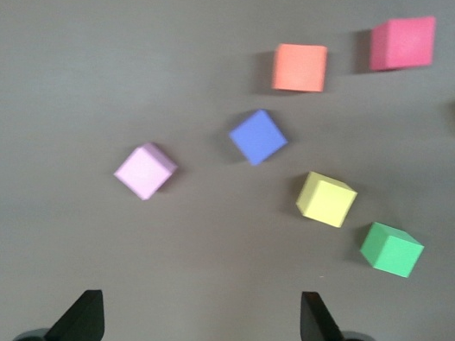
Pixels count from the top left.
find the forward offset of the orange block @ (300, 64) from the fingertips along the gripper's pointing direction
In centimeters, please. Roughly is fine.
about 32 centimeters
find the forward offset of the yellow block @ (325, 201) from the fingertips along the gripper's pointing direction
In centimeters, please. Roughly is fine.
about 35 centimeters
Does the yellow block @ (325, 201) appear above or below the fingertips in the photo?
above
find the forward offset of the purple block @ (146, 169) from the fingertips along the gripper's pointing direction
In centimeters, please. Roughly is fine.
about 36 centimeters
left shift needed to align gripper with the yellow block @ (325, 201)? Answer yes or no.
no
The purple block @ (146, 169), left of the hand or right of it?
left
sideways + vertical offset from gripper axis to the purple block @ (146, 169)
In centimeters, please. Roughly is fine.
left 11 centimeters, up 5 centimeters
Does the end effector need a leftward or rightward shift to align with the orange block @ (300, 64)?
right
